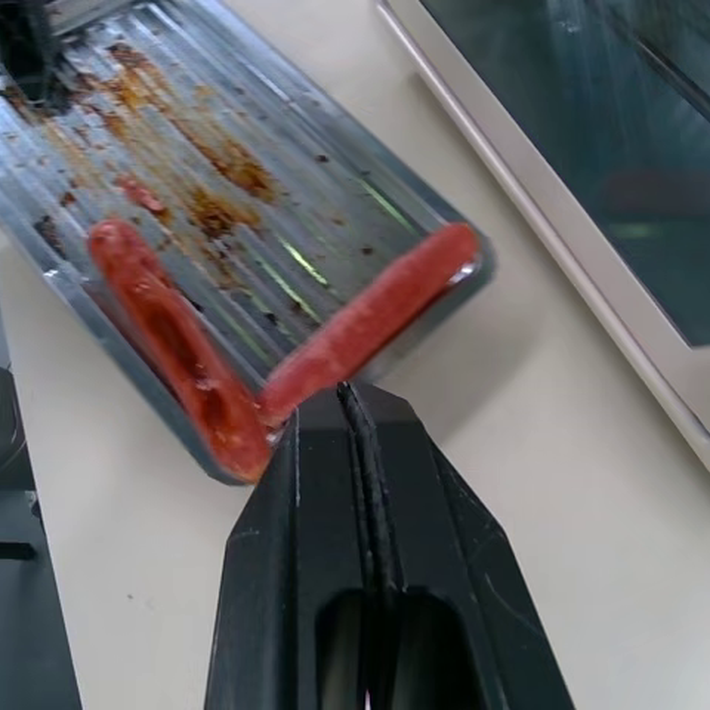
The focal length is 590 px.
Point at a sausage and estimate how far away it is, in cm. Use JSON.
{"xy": [419, 274], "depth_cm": 21.1}
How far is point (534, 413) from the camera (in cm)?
23.5
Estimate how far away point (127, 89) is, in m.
0.28
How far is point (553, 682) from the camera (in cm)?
5.5
